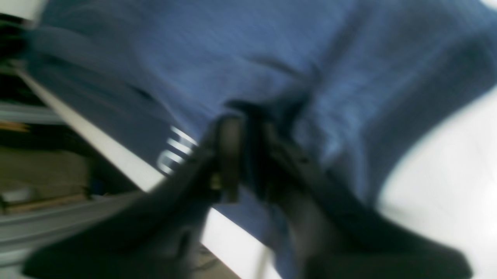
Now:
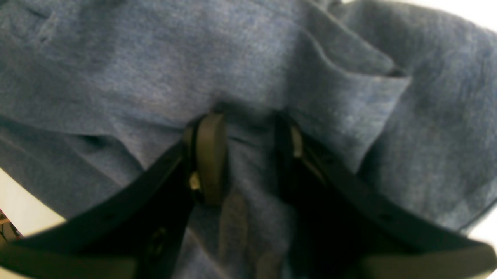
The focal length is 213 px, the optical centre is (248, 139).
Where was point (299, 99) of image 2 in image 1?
[363, 25]
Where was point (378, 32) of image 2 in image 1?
out of view
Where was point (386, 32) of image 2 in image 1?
out of view
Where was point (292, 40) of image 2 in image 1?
out of view
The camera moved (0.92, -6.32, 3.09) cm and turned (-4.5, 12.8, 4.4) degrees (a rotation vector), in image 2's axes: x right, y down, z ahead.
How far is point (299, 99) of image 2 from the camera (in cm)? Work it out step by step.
Match in image 1: (363, 25)
Lens distortion: small
With the camera's turn undone = (363, 25) rotated by (4.5, -12.8, -4.4) degrees = (302, 7)
Disparity in y = 7 - 99 = -92 px
Pixels from centre = 7 - 139 = -132 px
Depth = (focal length * move down - pixels from centre * move ahead) / disparity = (213 * (-6.32) - (-132) * 3.09) / (-92) = (-1346.16 - (-407.88)) / (-92) = -938.28 / (-92) = 10.2 cm
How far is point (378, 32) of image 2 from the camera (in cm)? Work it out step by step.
Match in image 1: out of view, so can't triangulate
Depth by eye ~ 9.5 cm
